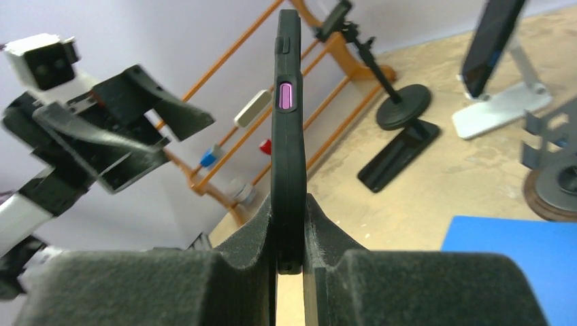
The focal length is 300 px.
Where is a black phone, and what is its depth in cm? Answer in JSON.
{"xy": [287, 155], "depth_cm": 10.7}
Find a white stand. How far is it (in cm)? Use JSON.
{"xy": [491, 113], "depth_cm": 40.5}
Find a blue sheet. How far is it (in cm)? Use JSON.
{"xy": [537, 244], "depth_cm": 27.2}
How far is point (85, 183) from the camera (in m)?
0.392
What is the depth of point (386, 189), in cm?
46.5
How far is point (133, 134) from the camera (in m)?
0.334
